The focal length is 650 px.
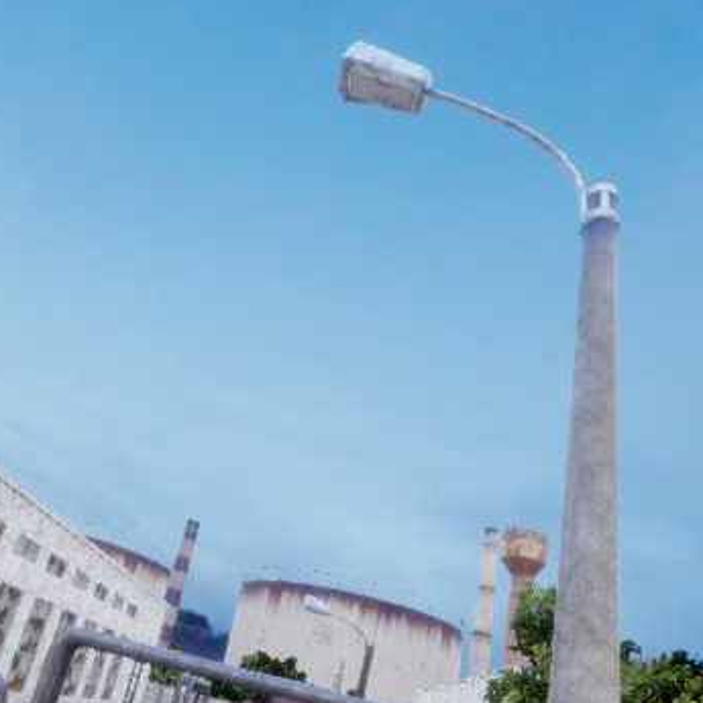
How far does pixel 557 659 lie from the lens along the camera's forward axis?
4104 mm

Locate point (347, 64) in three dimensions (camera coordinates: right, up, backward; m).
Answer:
(-0.12, 2.69, -6.61)

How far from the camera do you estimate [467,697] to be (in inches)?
1212

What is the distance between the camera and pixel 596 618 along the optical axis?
4130 millimetres

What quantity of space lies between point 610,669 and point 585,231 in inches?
135

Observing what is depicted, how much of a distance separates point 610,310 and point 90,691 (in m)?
53.0

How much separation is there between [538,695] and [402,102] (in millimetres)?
16919

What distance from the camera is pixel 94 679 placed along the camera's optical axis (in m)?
45.9

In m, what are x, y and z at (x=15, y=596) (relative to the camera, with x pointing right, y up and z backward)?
(-18.57, -13.53, -32.28)

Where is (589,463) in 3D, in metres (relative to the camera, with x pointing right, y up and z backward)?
(1.56, -0.80, -4.69)

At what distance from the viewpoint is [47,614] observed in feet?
116

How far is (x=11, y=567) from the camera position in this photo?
99.1ft

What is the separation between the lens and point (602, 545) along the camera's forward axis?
438cm

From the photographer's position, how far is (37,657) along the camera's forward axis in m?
34.4

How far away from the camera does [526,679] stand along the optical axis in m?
18.4
